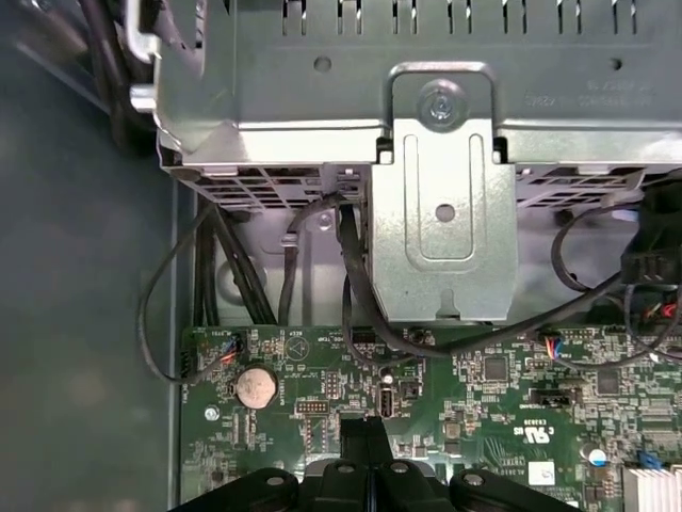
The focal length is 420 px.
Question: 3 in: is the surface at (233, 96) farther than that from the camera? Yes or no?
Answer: yes

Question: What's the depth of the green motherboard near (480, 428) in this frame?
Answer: Maybe 8.5 in.

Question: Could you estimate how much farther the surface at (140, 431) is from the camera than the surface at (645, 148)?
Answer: About 1.5 in.

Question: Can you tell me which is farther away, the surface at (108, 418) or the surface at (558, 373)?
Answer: That would be the surface at (558, 373).

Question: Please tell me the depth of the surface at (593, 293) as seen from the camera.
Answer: It's about 7.9 in away.

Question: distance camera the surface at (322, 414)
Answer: 8.6 in.

